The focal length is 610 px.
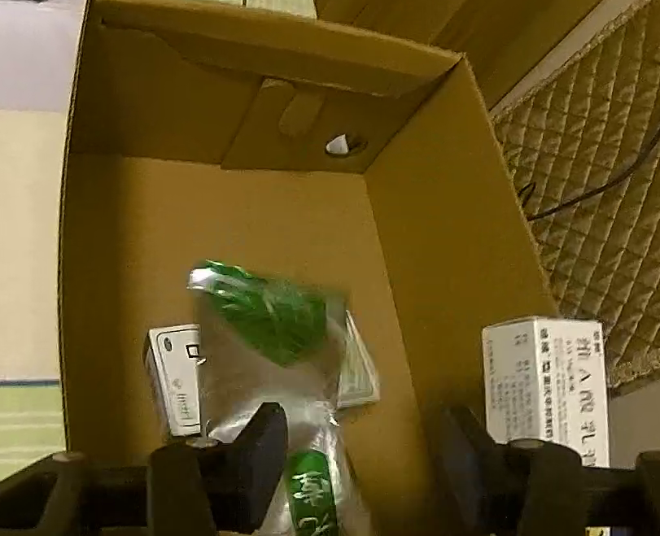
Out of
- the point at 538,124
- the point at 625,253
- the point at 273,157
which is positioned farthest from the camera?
the point at 538,124

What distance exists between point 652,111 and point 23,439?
691 mm

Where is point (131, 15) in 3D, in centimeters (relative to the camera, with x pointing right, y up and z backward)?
(-9.3, 11.6, -25.4)

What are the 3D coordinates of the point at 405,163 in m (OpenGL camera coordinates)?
(0.048, 0.067, -0.383)

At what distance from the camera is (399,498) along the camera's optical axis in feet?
1.101

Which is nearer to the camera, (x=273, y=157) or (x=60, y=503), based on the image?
(x=60, y=503)

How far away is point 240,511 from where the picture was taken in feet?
0.328

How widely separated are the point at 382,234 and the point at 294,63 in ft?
0.476

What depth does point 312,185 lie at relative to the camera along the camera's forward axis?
1.341 feet

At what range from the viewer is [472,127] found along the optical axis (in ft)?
1.054

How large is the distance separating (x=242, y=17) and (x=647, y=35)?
1.848 ft

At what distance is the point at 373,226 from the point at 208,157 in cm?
12.2

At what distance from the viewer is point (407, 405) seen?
0.366 m

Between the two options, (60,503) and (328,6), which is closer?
(60,503)

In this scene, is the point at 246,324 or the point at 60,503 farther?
the point at 246,324

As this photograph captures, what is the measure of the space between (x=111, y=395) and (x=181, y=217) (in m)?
0.117

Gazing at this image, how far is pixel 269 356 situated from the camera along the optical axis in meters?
0.268

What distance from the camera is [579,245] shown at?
703 millimetres

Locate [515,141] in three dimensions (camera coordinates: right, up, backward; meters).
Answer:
(0.252, 0.174, -0.793)

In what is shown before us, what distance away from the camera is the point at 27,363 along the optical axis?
28.4cm

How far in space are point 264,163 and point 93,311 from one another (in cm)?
14.8

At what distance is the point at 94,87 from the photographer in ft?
0.965

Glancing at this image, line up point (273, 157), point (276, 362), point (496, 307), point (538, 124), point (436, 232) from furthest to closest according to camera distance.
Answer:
point (538, 124) > point (273, 157) > point (436, 232) > point (496, 307) > point (276, 362)
